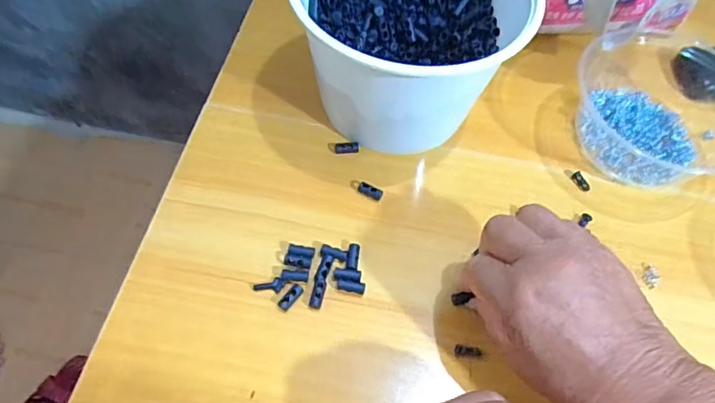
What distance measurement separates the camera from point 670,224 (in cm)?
38.3

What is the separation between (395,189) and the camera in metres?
0.387

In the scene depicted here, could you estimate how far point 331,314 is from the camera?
33.4cm

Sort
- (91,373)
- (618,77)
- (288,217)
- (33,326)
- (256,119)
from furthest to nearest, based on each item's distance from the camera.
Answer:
(33,326) > (618,77) > (256,119) > (288,217) > (91,373)

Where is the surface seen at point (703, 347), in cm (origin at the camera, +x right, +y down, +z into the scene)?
(23.1, 9.8, 34.5)

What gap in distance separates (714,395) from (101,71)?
92.9 centimetres

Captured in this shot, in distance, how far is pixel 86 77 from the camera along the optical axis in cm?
88.8

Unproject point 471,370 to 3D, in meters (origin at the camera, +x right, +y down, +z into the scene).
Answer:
(0.071, 0.105, 0.322)

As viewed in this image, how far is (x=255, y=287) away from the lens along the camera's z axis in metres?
0.342

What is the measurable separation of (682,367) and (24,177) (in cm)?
108.8

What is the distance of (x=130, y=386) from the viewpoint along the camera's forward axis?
0.303m

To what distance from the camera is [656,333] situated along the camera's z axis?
256mm

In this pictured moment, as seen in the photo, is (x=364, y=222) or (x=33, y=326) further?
(x=33, y=326)

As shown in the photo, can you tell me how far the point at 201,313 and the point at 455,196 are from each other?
0.649 feet

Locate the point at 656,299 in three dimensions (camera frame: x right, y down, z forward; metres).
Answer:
(0.207, 0.068, 0.357)

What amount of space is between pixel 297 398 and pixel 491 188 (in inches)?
8.14

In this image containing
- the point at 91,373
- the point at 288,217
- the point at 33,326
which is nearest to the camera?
the point at 91,373

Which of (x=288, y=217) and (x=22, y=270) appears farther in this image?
(x=22, y=270)

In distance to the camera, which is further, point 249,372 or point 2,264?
point 2,264

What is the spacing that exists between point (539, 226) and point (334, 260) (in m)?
0.136

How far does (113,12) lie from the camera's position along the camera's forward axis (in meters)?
0.749

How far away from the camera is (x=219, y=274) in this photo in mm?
346

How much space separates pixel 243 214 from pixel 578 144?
0.270 meters
